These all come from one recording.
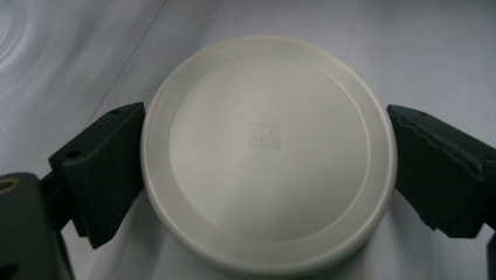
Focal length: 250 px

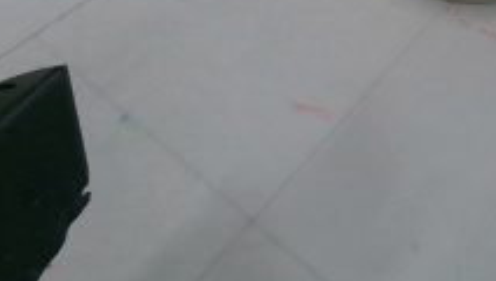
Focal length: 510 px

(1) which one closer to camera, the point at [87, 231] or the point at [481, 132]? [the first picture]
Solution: point at [87, 231]
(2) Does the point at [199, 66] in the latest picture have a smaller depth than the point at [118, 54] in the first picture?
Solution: No
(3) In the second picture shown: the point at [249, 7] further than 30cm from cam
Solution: No
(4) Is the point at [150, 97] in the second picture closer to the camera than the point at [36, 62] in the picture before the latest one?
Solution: No
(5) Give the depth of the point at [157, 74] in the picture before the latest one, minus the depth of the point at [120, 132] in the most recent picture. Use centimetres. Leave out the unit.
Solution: -4.1
